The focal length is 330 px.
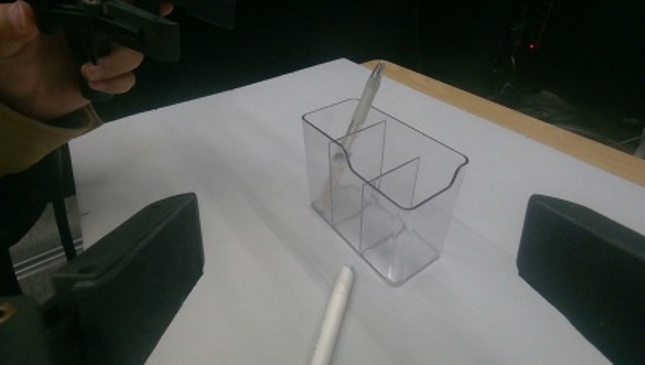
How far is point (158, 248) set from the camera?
7.0cm

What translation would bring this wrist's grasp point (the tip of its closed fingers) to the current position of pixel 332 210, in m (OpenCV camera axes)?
(0.000, 0.019, 0.188)

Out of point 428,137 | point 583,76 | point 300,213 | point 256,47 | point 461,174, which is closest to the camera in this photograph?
point 461,174

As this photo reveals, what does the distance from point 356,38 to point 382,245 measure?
115.3cm

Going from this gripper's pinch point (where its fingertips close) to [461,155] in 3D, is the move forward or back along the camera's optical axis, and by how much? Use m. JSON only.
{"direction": "forward", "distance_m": 0.117}

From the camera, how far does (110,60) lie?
251mm

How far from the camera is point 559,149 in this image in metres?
0.44

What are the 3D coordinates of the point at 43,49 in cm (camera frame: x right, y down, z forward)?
(-21.0, -10.0, 24.7)

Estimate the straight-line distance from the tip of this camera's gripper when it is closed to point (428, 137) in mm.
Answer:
161

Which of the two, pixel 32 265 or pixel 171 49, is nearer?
pixel 171 49

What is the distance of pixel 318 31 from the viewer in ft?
3.65

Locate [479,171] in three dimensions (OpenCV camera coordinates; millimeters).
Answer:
(182, -13, 381)

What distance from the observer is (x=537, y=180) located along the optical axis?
1.197 feet

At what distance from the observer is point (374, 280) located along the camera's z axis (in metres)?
0.27

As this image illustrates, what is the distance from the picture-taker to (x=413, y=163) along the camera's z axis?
26.2 centimetres

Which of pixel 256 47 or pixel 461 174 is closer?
pixel 461 174

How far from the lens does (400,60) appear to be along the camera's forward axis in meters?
1.42

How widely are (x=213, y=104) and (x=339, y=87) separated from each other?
0.21 m

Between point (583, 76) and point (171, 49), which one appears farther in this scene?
point (583, 76)

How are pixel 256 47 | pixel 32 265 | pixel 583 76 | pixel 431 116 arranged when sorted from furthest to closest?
pixel 583 76 → pixel 32 265 → pixel 256 47 → pixel 431 116

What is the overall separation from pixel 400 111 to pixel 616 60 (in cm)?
156.6

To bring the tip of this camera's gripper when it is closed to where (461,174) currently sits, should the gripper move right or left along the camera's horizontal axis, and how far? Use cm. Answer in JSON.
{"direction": "right", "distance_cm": 8.6}

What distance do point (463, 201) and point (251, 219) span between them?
0.22 meters

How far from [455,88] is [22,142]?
606mm

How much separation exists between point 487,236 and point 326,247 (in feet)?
0.49

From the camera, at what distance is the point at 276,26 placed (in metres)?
1.00

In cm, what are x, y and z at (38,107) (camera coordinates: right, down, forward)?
(-23.3, -6.2, 27.0)
